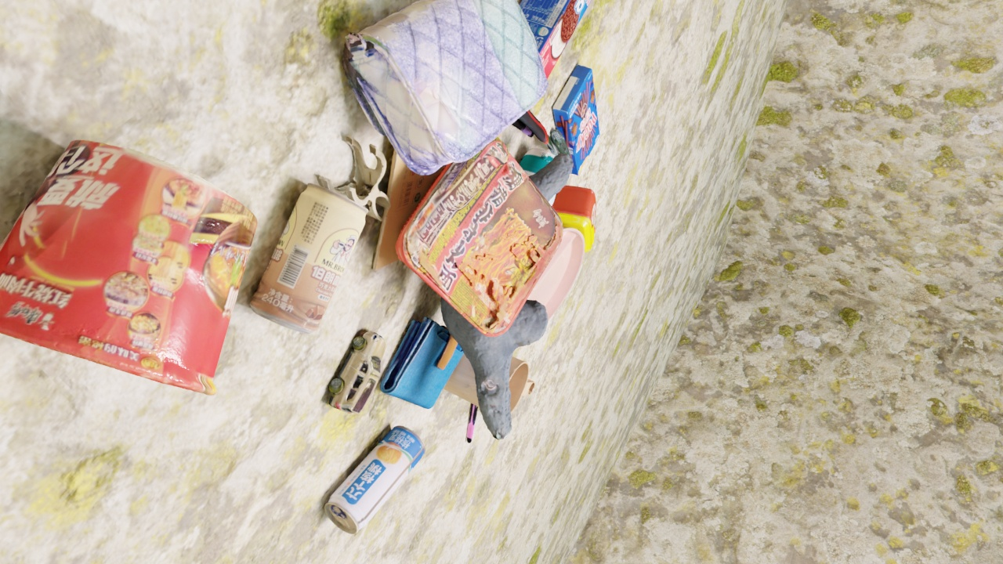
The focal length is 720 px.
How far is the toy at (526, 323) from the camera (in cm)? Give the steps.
Edges: (570, 154), (480, 408)
Actual size ~ 32.6 cm
Apparent size = sqrt((570 - 480)**2 + (408 - 154)**2) = 269 px
Depth = focal length * actual size / apparent size = 720 * 32.6 / 269 = 87.3 cm
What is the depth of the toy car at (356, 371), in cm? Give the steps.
Edges: (379, 334), (338, 409)
Actual size ~ 9.1 cm
Apparent size = sqrt((379 - 338)**2 + (409 - 334)**2) = 85 px
Depth = focal length * actual size / apparent size = 720 * 9.1 / 85 = 77.1 cm
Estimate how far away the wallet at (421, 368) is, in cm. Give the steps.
Edges: (443, 326), (404, 400)
Actual size ~ 10.6 cm
Apparent size = sqrt((443 - 404)**2 + (400 - 326)**2) = 84 px
Depth = focal length * actual size / apparent size = 720 * 10.6 / 84 = 90.9 cm
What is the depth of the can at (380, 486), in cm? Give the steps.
Edges: (413, 432), (335, 524)
Actual size ~ 14.6 cm
Apparent size = sqrt((413 - 335)**2 + (524 - 432)**2) = 121 px
Depth = focal length * actual size / apparent size = 720 * 14.6 / 121 = 86.9 cm
